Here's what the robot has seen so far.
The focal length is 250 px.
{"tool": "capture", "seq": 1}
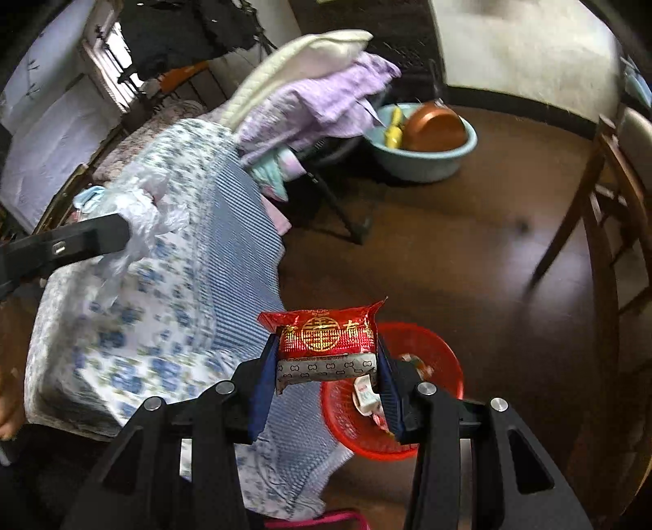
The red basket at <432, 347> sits 13.8 in from the camera.
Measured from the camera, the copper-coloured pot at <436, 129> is 23.0 in away.
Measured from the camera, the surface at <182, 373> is 6.0 in away.
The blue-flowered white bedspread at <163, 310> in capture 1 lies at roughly 7.1 in from the camera.
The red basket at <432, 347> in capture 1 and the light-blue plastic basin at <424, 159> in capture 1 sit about 20.3 in from each other.
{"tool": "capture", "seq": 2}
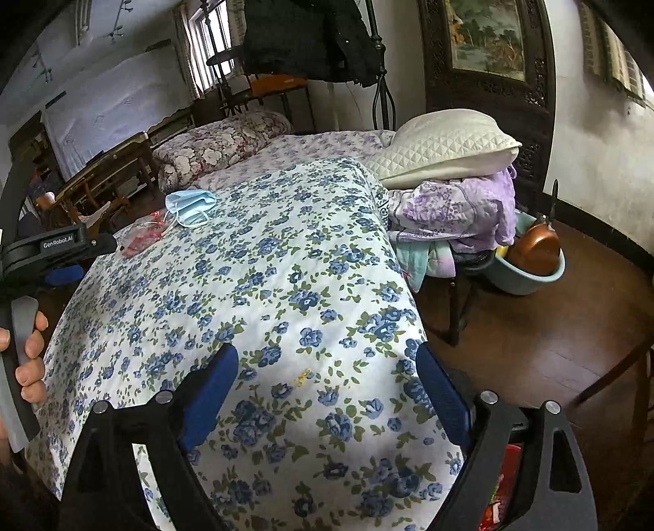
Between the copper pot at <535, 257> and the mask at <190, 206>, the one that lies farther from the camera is the copper pot.
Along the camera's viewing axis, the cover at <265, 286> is 7.5 in out.
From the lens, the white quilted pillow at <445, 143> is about 15.5 in away.
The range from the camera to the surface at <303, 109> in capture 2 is 59.8 in.
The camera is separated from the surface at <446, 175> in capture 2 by 16.3 in.
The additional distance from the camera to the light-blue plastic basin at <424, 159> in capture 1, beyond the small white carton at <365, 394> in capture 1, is 8.4 in.
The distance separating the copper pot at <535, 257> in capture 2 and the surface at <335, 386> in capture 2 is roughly 31.1 in.
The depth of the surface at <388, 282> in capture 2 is 6.7 in.
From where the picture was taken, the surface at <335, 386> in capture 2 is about 4.9 in away.
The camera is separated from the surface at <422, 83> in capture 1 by 30.0 in.
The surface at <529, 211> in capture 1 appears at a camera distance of 22.3 in.
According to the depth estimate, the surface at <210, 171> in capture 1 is 15.7 in from the camera.
